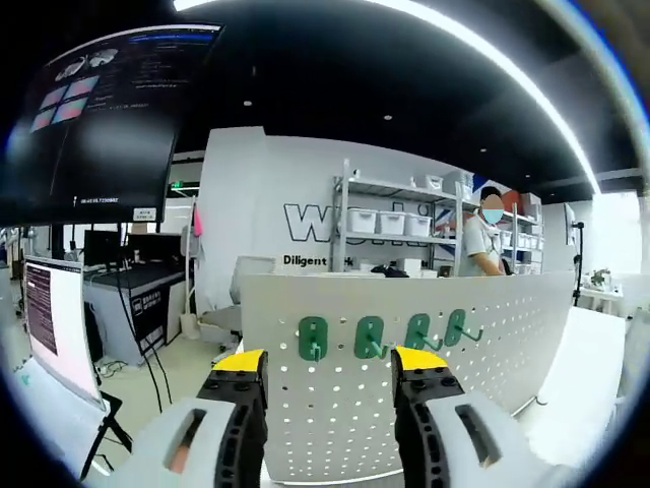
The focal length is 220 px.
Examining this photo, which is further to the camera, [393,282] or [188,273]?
[188,273]

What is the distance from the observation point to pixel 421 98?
172.5cm

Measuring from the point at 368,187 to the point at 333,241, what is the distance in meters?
0.790

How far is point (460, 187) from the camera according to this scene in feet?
7.433

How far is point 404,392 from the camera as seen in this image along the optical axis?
6.4cm

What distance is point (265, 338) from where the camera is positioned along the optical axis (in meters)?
0.175

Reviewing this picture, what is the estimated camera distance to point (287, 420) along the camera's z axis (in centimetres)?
18.2

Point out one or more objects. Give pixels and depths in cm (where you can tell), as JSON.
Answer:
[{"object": "dark monitor", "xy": [90, 112]}, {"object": "white perforated mounting plate", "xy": [352, 412], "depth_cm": 18.9}]

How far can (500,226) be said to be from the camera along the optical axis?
2.915m

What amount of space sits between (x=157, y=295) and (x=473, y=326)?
7.520ft

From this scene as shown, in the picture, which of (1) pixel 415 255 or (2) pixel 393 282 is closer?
(2) pixel 393 282

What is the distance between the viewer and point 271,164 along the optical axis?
255.1 centimetres

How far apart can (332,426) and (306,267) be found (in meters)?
2.478

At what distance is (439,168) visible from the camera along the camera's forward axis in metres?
2.946

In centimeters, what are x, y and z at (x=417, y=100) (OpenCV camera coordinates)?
(99.4, -164.2, 176.9)

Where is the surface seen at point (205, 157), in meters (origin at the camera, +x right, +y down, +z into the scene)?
(-1.578, -1.218, 2.290)

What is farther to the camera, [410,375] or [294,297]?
[294,297]

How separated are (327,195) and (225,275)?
1.594 metres
